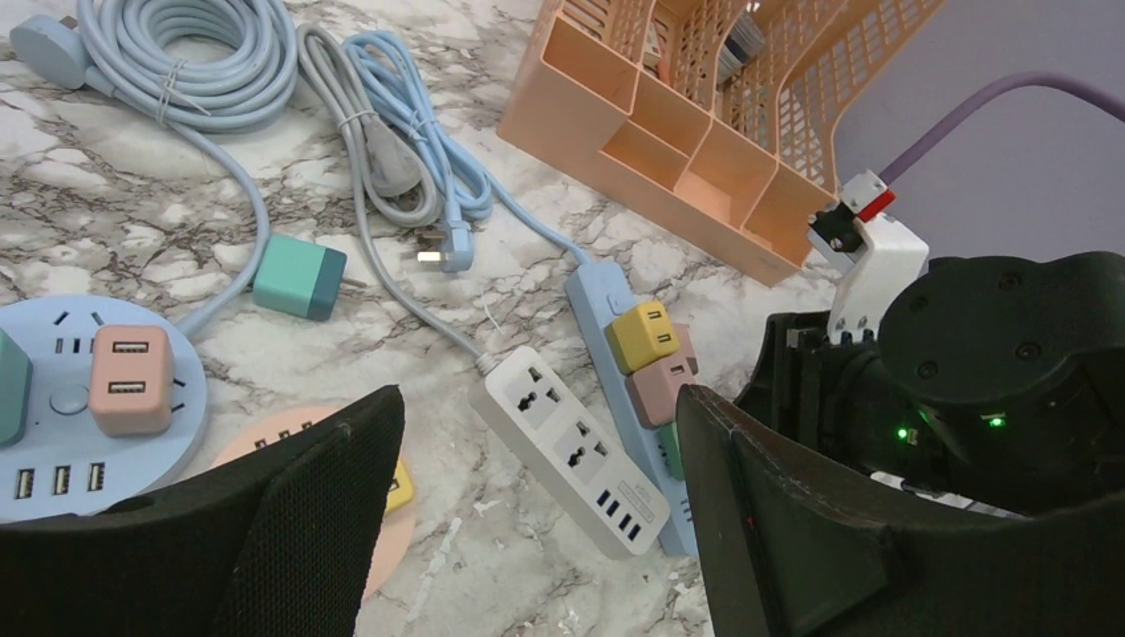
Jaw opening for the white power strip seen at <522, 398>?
0.056 m
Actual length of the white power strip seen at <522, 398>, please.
0.156 m
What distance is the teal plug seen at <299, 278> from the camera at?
0.341 m
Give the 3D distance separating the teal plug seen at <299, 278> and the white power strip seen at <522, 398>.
0.155 m
